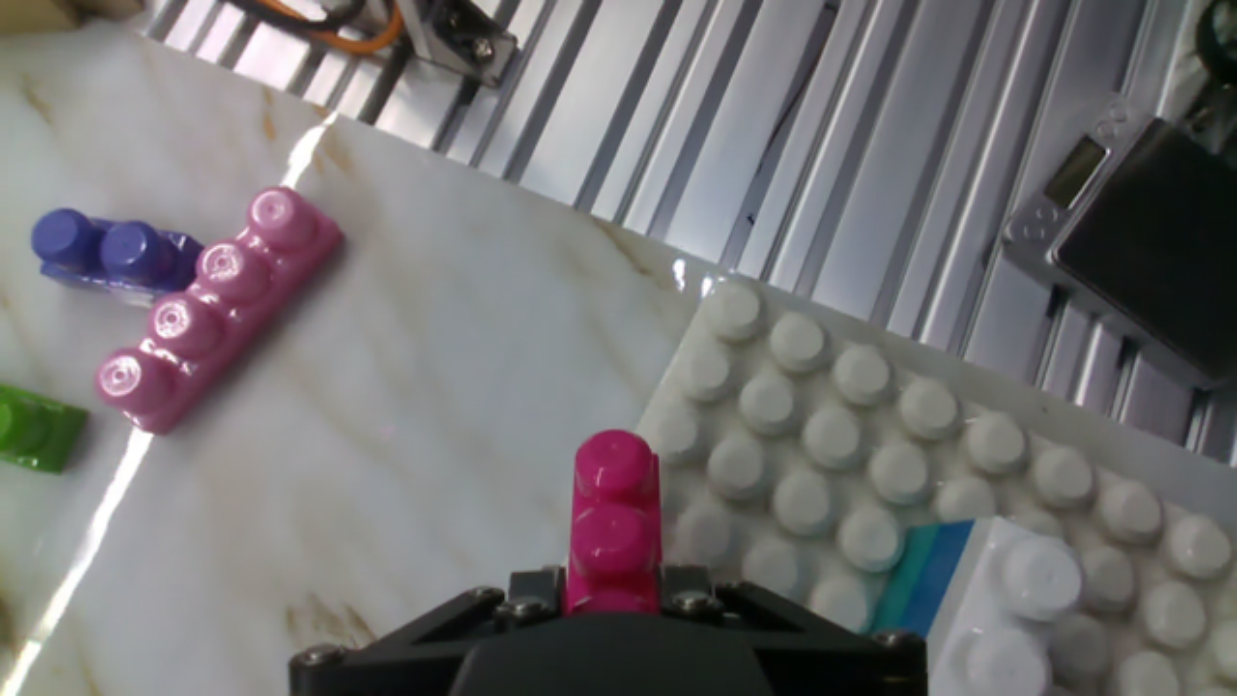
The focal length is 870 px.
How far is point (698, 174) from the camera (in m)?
0.450
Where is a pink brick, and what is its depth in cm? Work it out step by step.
Position in the image: (157, 376)
Edge pixels: (124, 410), (311, 204)
Span in pixels = √((311 − 124)² + (410 − 204)²) = 278 px
Actual span ≈ 11.9 cm
Depth = focal length × actual span / span in pixels = 870 × 11.9 / 278 = 37.2 cm
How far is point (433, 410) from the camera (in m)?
0.413
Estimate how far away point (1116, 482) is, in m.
0.387
